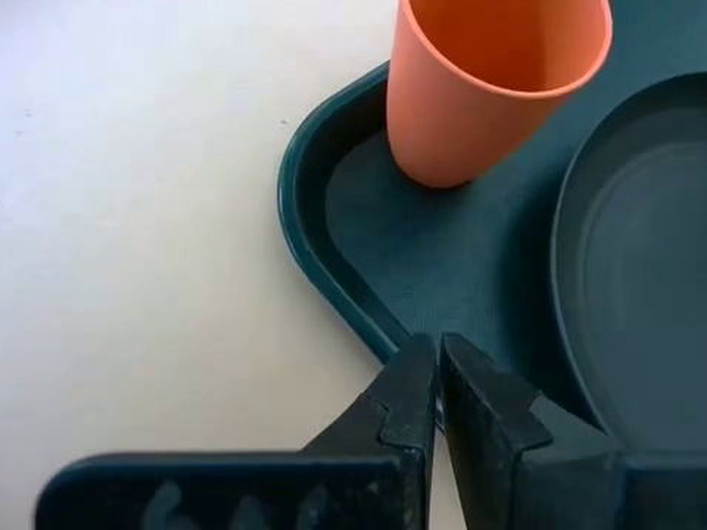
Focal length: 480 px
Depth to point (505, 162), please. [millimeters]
270 millimeters
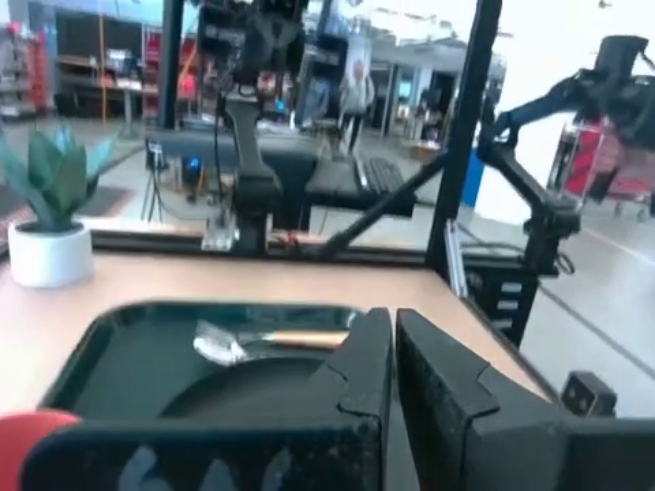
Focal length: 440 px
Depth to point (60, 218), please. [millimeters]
635 millimeters
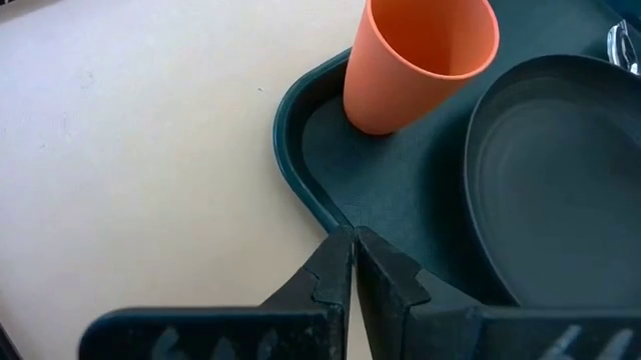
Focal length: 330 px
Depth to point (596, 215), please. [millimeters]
295 millimeters
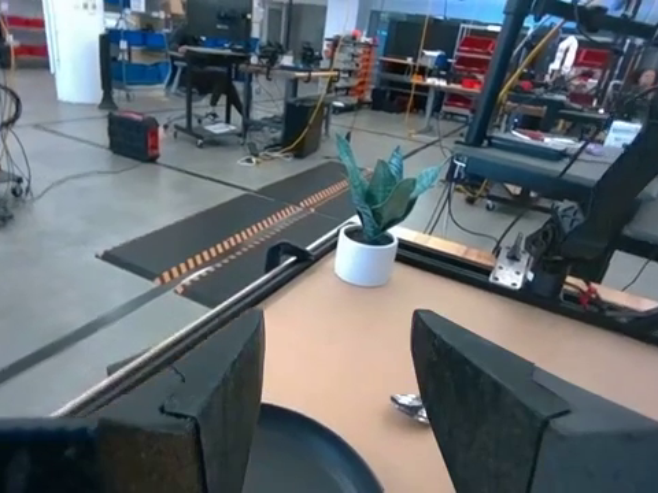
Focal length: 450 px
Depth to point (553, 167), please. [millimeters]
1091 millimeters
